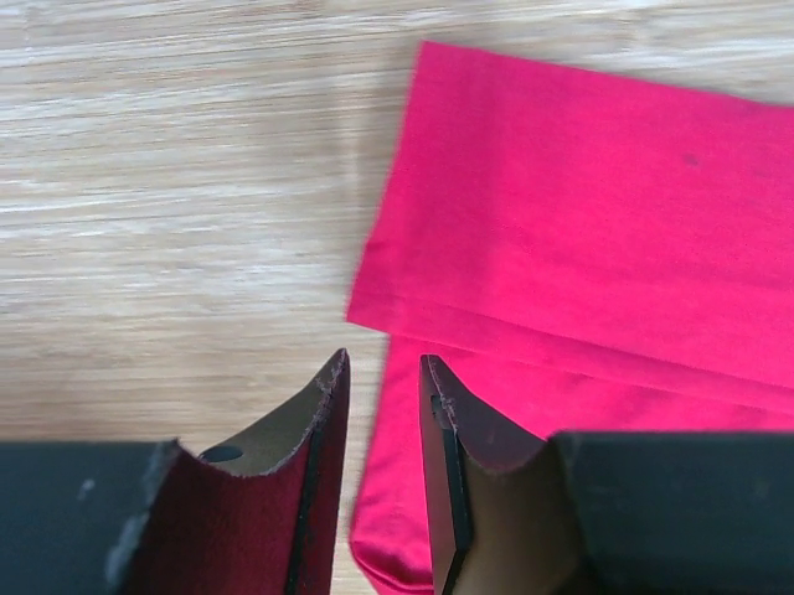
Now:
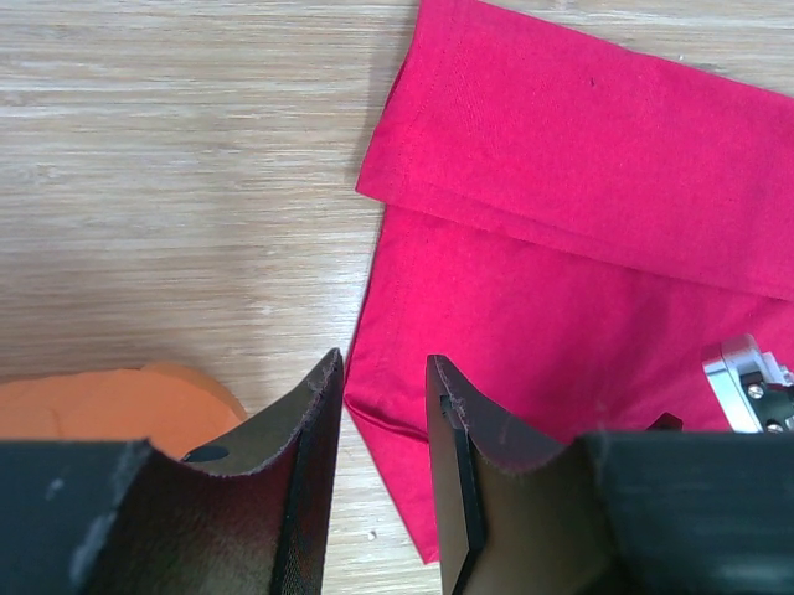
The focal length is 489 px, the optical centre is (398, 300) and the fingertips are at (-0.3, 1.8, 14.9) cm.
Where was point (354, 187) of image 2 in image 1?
[344, 314]
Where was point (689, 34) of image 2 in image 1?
out of view
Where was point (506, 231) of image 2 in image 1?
[557, 362]
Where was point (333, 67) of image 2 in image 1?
[307, 161]
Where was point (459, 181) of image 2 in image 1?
[487, 301]
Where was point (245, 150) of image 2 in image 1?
[208, 269]
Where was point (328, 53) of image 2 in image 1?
[300, 143]
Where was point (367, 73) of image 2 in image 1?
[354, 165]
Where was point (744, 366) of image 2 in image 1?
out of view
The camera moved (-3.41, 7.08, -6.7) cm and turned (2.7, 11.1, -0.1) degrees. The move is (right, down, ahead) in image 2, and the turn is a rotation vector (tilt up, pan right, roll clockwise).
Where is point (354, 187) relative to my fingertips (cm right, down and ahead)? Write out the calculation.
In image 1: (344, 314)
Lens distortion: small
Without the rotation = (344, 314) rotated by (-2.7, -11.1, 0.1) degrees = (244, 338)
Shift in y = 338 − 187 = 151 px
Pixels from centre = 338 − 300 = 38 px
Depth = (focal length × move down − pixels from centre × move ahead) ÷ shift = (489 × 7.08 − 38 × (-6.7)) ÷ 151 = (3462.12 − (-254.6)) ÷ 151 = 3716.72 ÷ 151 = 24.6 cm
Right of the camera = (x − centre x) × depth ÷ focal length = (354 − 398) × 24.6 ÷ 489 = -2.2 cm
Down from the camera = (y − centre y) × depth ÷ focal length = (187 − 300) × 24.6 ÷ 489 = -5.7 cm
Offset = (right, down, depth) − fingertips = (-2.2, -5.7, 24.6) − (-0.3, 1.8, 14.9) = (-1.9, -7.5, 9.7) cm
Is that point where the fingertips would close? no
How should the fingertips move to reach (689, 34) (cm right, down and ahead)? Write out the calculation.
In image 1: out of view, so can't triangulate
Estimated depth ≈ 24.8 cm
Right of the camera ≈ 15.0 cm
Down from the camera ≈ -13.7 cm
Offset = (right, down, depth) − fingertips = (15.0, -13.7, 24.8) − (-0.3, 1.8, 14.9) = (15.3, -15.5, 9.9) cm
Is that point where the fingertips would close? no
